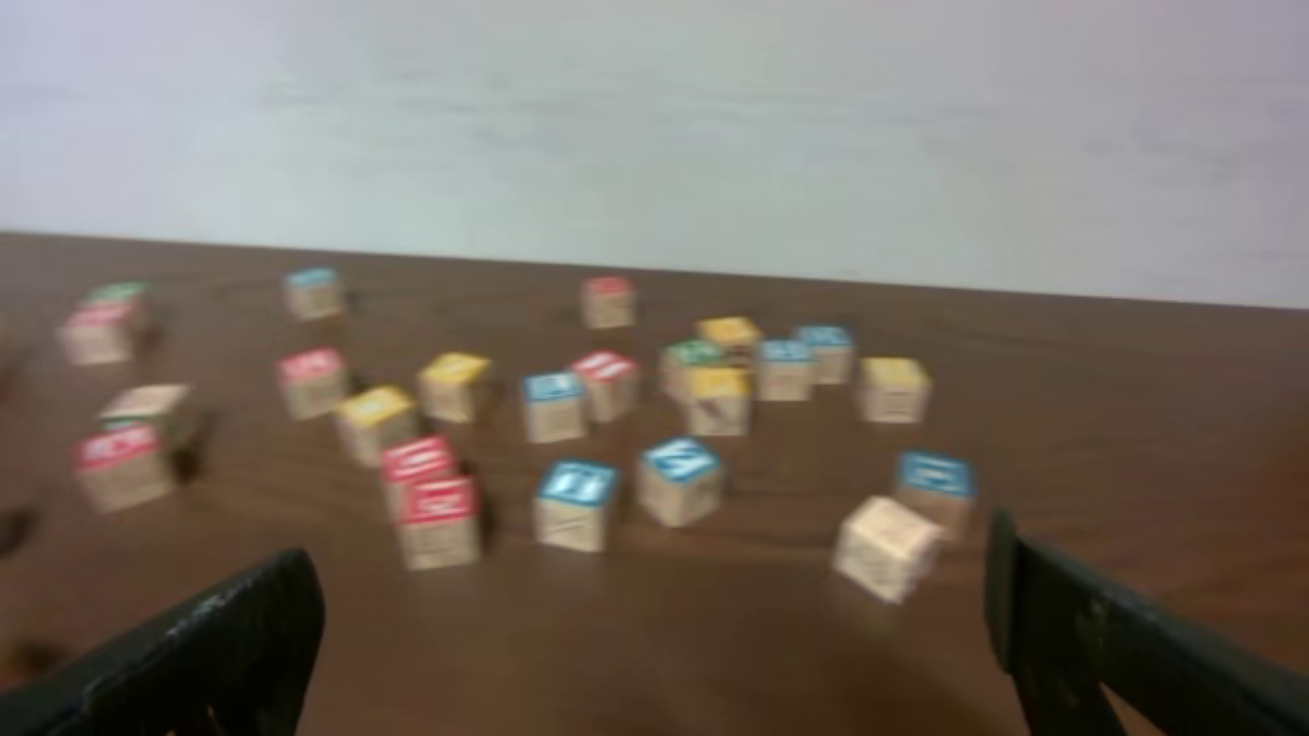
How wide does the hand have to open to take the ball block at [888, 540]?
3.9 cm.
